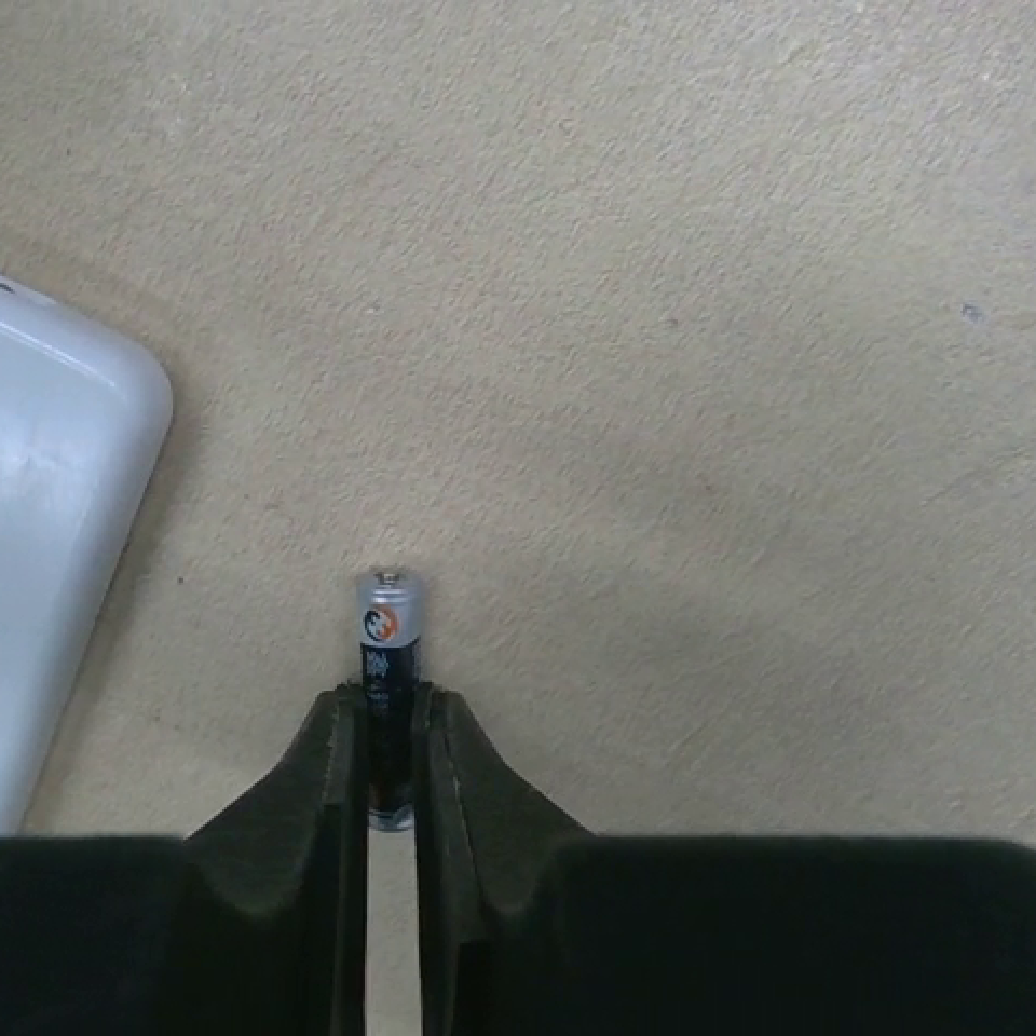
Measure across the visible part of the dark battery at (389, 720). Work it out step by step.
True size: about 4.4 cm
Opposite edges: (389, 570), (389, 829)
Apparent size = 829 - 570 = 259 px
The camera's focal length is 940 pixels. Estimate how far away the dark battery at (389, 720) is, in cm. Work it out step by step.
Depth = focal length * true size / apparent size = 940 * 4.4 / 259 = 16.0 cm
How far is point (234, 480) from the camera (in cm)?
14.5
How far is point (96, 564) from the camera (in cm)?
13.4
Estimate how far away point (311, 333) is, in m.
0.138
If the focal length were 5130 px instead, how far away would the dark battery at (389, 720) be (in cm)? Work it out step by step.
Depth = focal length * true size / apparent size = 5130 * 4.4 / 259 = 87.2 cm
